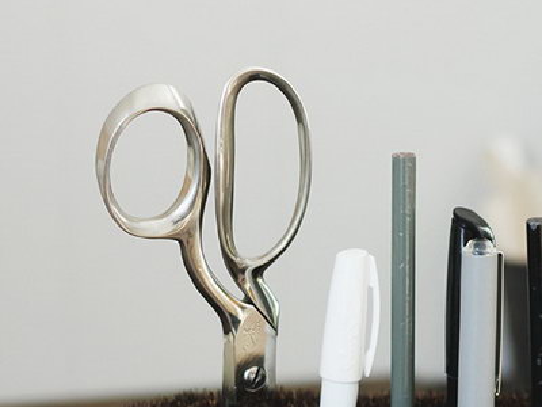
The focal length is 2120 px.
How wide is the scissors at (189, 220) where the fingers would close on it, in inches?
2.2
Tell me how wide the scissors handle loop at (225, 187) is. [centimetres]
2.9
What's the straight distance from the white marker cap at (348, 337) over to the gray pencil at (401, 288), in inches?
0.9
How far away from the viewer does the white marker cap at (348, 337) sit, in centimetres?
63.9
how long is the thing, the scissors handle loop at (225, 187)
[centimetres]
7.8
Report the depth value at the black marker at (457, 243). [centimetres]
63.7
